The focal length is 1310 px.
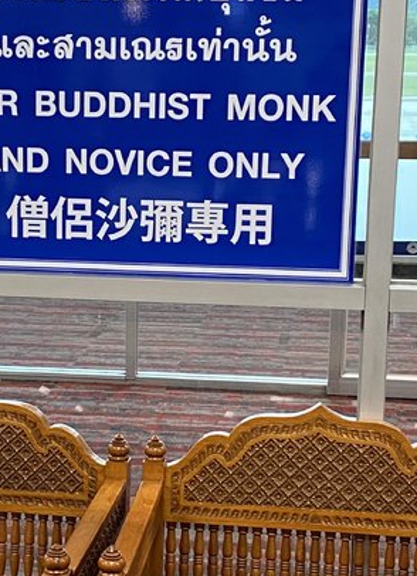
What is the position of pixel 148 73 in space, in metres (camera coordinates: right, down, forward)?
(-0.14, -0.50, 3.07)

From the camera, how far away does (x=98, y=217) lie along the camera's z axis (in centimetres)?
312

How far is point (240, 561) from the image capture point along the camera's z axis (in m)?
3.01

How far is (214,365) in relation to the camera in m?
3.33

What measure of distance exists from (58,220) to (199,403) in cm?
63

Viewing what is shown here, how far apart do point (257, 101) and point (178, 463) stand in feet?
2.80

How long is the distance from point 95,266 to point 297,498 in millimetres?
729

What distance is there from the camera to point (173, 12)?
306cm

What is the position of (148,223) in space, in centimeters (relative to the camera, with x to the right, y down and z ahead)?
(-14, -15, 311)

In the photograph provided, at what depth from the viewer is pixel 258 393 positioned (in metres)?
3.35

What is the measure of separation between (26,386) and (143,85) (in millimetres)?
855

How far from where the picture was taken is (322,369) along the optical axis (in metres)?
3.28

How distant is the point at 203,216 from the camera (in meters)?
3.10

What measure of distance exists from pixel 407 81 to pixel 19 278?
103cm

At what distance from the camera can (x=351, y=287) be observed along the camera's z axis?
310 centimetres

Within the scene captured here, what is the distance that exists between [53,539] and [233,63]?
1.19m

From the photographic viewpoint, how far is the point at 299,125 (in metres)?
3.07

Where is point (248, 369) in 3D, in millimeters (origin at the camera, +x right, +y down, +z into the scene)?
(103, 208, 3332)
